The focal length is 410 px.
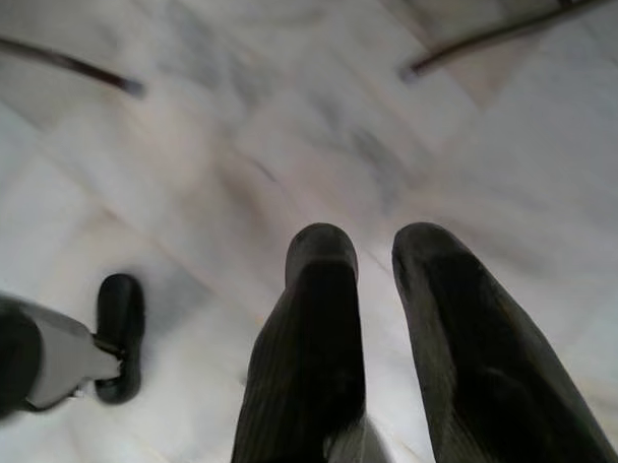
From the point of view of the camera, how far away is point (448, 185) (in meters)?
0.66

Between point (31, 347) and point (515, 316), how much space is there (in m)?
0.40

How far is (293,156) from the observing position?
66.9cm

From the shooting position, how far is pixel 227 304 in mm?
643

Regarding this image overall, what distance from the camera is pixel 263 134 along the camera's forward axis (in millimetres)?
675

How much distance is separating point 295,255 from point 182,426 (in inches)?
25.39

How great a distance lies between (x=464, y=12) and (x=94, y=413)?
91.6 centimetres

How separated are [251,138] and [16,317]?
42.7 centimetres

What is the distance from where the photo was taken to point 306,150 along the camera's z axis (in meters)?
0.67

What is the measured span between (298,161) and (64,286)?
0.42m

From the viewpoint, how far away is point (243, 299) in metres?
0.64

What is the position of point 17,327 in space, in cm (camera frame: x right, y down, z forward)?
(-23.7, 7.8, 33.7)

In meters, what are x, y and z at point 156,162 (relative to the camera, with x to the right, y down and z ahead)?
(-0.249, -0.112, 0.673)

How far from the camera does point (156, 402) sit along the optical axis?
634mm

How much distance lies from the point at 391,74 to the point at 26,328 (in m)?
0.61

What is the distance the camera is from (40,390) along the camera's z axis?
366mm

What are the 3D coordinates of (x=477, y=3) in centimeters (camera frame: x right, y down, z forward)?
(30.8, -41.8, 74.1)

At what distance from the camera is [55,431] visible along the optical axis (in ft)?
2.11
